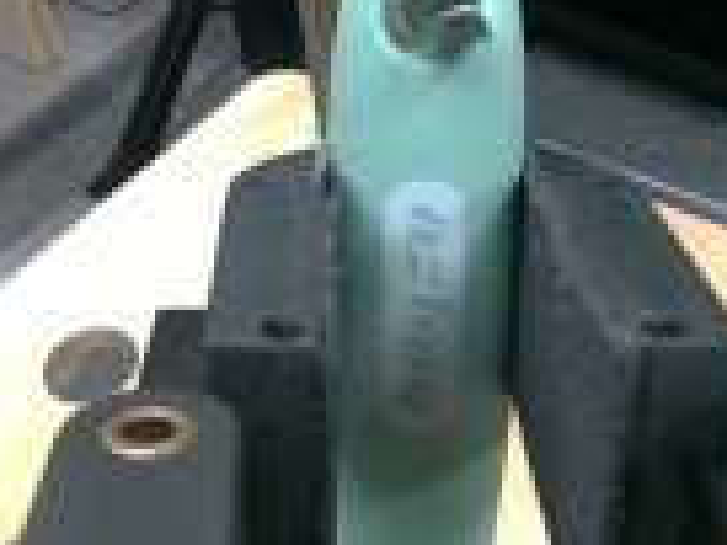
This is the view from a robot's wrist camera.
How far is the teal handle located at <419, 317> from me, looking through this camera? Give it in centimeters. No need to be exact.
Approx. 11 centimeters

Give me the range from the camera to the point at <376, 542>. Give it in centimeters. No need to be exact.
Approx. 14 centimeters

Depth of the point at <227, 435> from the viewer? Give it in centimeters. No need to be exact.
Approx. 7 centimeters

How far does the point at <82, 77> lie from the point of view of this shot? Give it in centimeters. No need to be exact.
Approx. 181 centimeters

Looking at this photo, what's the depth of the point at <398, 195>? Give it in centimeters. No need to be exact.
Approx. 11 centimeters

